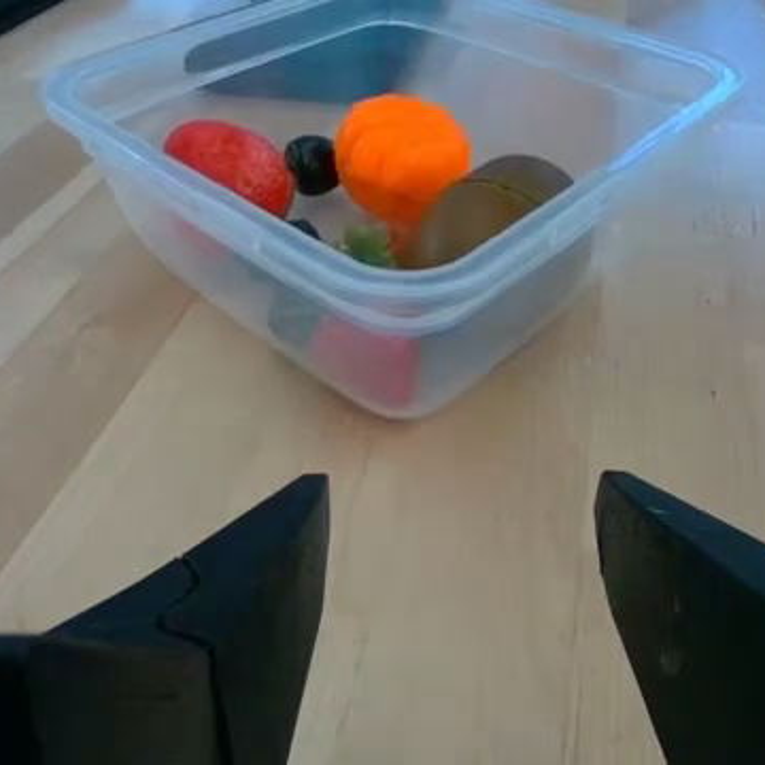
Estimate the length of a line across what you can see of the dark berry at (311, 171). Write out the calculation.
Physical span ≈ 2.4 cm
Endpoints: (307, 134), (315, 195)
Apparent span = √((315 − 307)² + (195 − 134)²) = 62 px
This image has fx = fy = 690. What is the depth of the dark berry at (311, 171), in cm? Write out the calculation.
Distance = focal length × physical span / apparent span = 690 × 2.4 / 62 = 26.7 cm
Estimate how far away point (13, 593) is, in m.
0.170
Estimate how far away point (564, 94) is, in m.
0.259
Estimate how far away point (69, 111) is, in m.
0.197
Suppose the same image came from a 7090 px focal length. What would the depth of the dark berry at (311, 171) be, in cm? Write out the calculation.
Distance = focal length × physical span / apparent span = 7090 × 2.4 / 62 = 274.5 cm
